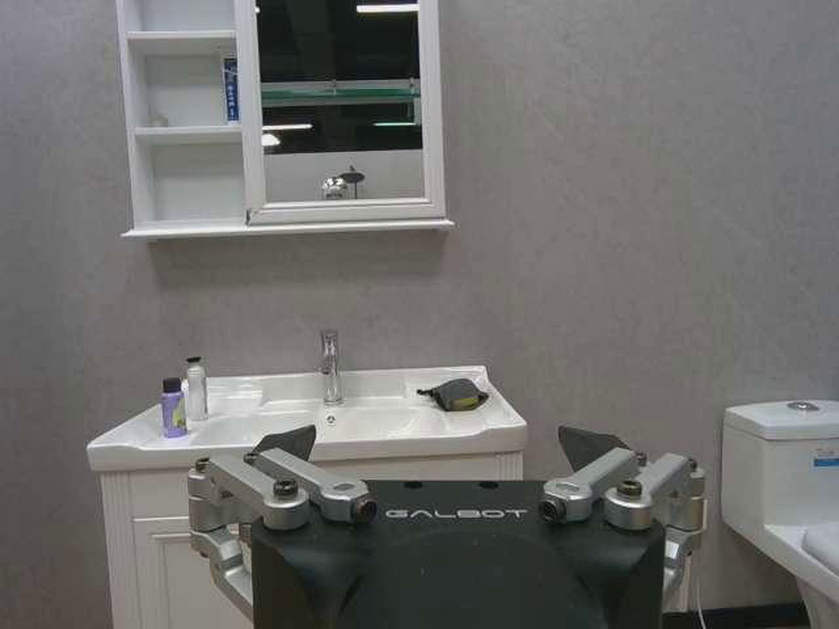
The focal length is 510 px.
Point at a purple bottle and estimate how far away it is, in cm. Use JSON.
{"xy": [173, 396], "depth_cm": 105.2}
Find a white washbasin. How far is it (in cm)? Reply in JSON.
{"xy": [383, 419], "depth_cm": 124.8}
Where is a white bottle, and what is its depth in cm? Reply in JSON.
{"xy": [197, 376], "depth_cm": 117.7}
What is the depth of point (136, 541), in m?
0.925
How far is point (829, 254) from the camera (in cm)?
140.1
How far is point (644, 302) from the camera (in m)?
1.396
